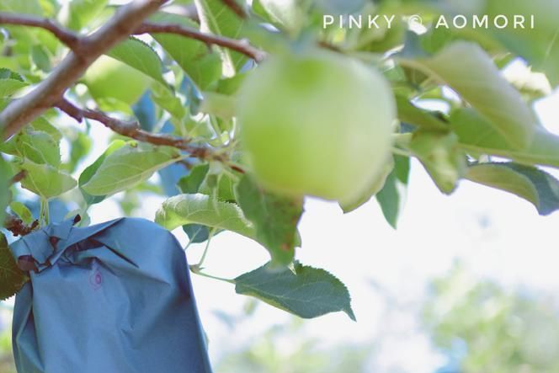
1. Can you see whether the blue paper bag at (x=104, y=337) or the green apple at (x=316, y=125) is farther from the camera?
blue paper bag
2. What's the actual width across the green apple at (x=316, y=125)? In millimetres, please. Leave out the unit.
68
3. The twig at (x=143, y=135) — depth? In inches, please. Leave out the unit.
29
